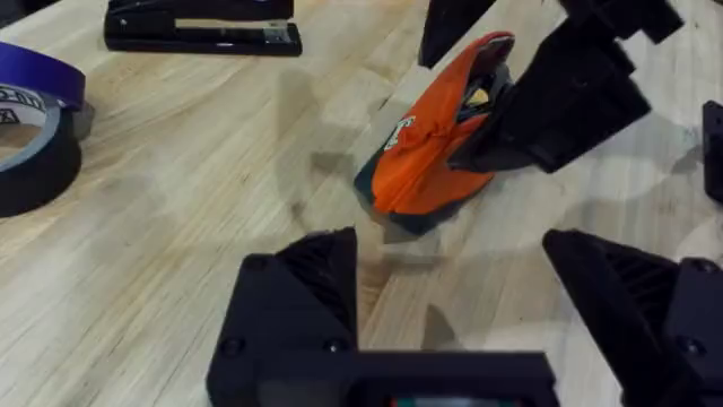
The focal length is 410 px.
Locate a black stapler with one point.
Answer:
(203,26)

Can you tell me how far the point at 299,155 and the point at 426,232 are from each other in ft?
0.44

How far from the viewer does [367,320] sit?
311 mm

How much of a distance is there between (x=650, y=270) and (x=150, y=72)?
0.41 meters

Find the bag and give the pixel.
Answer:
[435,135]

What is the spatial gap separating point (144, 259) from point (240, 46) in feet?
0.77

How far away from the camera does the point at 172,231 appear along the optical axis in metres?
0.31

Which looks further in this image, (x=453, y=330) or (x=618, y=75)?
(x=453, y=330)

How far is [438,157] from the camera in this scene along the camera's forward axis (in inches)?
12.16

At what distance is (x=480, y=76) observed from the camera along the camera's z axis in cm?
42.0

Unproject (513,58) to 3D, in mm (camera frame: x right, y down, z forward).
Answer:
(204, -196, 540)

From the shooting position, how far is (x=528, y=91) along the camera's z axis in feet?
0.71

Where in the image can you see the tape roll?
(33, 129)

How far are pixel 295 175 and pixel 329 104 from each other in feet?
0.32

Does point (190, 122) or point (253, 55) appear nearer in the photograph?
point (190, 122)

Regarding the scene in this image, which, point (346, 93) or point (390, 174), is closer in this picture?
point (390, 174)

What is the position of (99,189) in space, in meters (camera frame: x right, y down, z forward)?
(-0.196, -0.014, 0.312)

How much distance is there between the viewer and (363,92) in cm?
43.7

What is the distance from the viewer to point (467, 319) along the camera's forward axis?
333 mm

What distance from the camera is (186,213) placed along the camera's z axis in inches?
12.56
